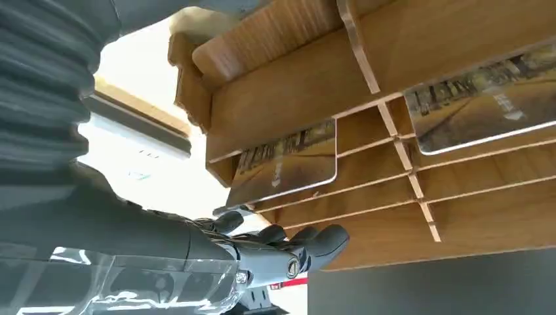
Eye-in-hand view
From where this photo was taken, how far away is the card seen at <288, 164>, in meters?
0.128 m.
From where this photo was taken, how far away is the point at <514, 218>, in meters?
0.183 m.
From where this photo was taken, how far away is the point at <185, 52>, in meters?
0.178 m.
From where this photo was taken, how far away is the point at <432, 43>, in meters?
0.119 m.
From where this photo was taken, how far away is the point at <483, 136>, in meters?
0.086 m.
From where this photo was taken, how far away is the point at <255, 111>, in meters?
0.161 m.
